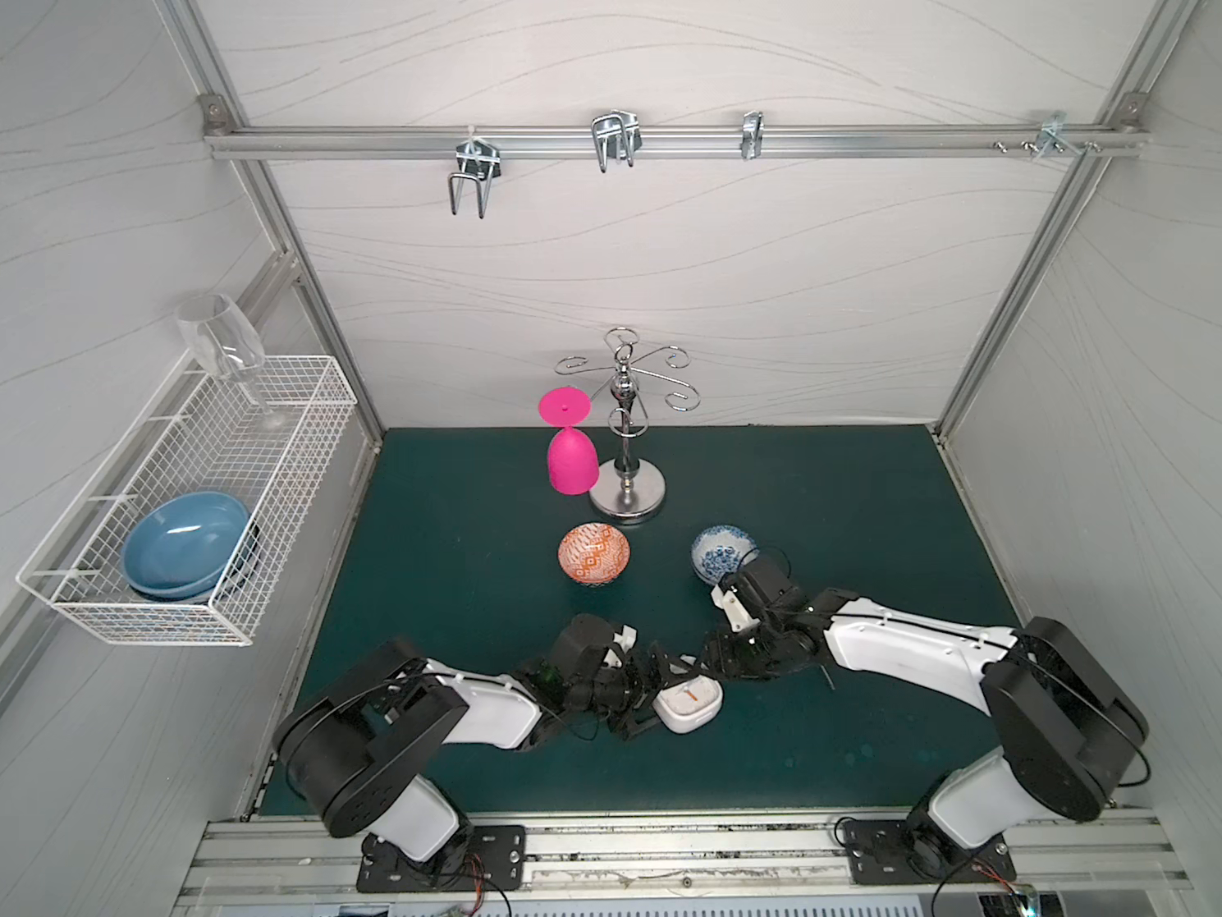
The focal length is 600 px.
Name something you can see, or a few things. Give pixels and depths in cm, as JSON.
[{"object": "aluminium top rail", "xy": [224, 138], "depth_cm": 77.3}, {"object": "metal corner hook", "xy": [1051, 135], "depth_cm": 77.7}, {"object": "small metal hook", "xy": [752, 139], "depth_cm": 79.4}, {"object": "chrome glass holder stand", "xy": [629, 489], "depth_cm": 111.4}, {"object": "orange patterned bowl", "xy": [596, 552], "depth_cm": 102.3}, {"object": "white wire basket", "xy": [185, 535], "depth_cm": 63.1}]
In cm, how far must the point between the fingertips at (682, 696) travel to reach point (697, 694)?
2.3
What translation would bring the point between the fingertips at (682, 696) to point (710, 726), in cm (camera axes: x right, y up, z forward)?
3.9, -4.4, 0.2
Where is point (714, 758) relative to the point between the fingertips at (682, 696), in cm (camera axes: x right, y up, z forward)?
4.3, -8.2, -1.2
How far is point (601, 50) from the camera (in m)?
0.761
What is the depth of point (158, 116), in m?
0.722
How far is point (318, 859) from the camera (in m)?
0.758
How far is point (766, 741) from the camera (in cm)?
84.4
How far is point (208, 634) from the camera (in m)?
0.586
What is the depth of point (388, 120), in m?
0.817
